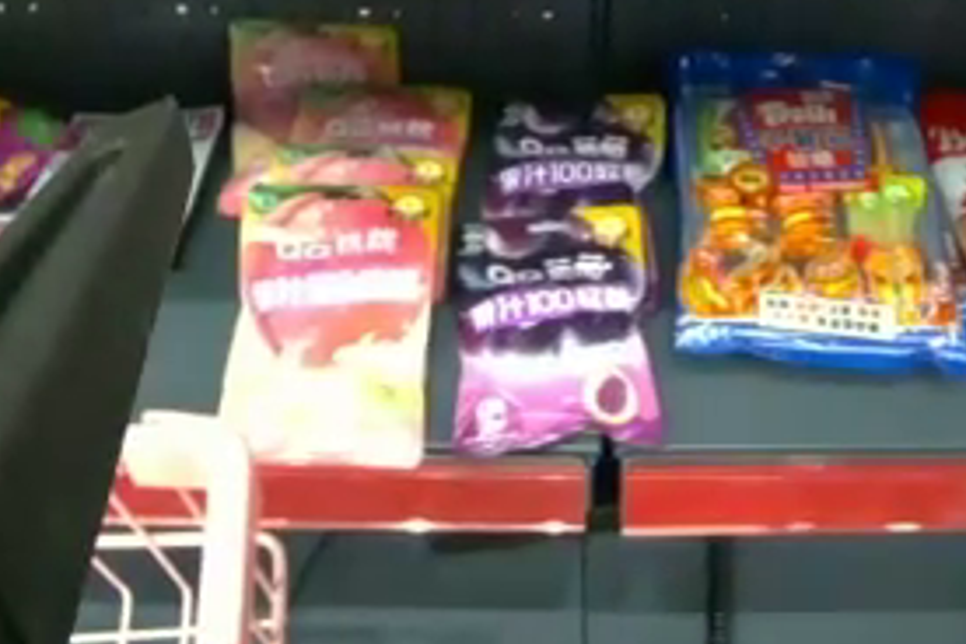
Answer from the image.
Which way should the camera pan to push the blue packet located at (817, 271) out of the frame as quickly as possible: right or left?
Left
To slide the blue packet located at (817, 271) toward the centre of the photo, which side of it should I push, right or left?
Right
